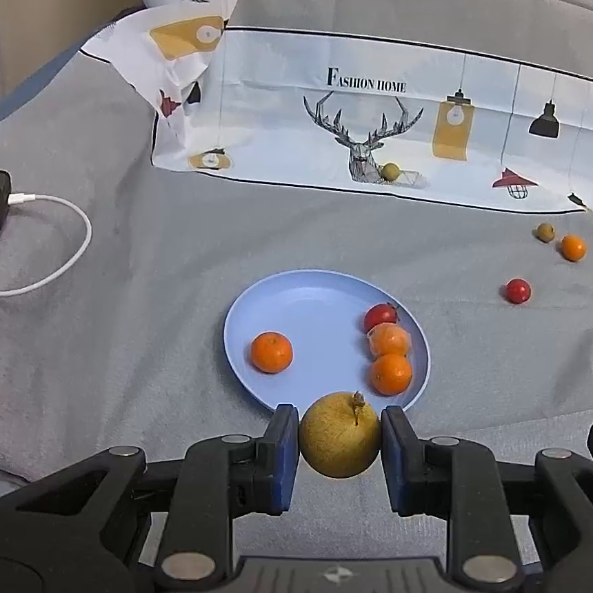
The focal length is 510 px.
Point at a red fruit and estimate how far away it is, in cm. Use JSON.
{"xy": [382, 313], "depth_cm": 51.4}
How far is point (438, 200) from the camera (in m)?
0.738
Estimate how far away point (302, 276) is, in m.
0.536
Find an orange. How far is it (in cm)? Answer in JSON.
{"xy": [271, 350], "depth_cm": 44.8}
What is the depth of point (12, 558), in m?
0.051
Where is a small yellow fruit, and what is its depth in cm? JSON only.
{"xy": [340, 428], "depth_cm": 13.2}
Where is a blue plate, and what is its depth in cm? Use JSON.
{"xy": [313, 307], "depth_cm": 52.8}
